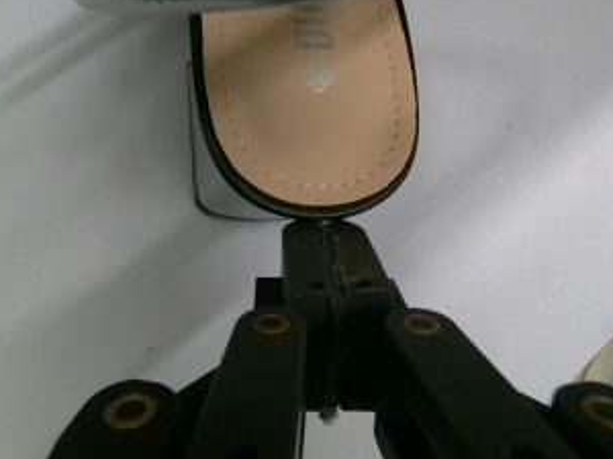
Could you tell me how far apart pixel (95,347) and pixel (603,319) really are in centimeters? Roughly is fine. Just about 19 centimetres.
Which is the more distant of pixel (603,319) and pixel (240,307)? It would be pixel (603,319).
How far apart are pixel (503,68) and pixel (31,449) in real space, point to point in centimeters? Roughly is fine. Estimated: 21 centimetres.
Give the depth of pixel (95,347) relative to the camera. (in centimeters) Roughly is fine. It's roughly 13 centimetres from the lens.
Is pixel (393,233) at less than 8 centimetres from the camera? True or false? False.
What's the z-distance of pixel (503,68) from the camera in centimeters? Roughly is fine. Its depth is about 17 centimetres.
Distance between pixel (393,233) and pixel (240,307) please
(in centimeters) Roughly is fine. It's about 6 centimetres.
